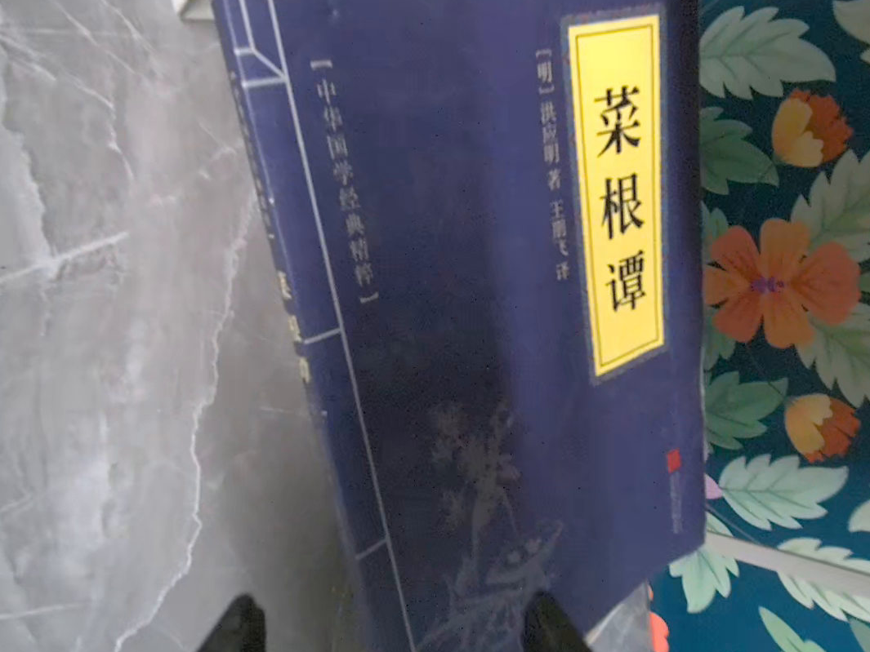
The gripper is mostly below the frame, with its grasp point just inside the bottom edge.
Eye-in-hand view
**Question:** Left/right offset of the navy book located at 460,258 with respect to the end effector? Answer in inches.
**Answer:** I need to move sideways to line up with the navy book located at 460,258, and the move is 0.8 inches to the right.

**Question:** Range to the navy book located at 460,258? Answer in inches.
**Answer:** Seen from the camera, the navy book located at 460,258 lies at a depth of 5.4 inches.

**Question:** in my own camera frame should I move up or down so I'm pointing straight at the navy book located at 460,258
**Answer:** To face the navy book located at 460,258 head-on, the arm should shift in its camera frame up.

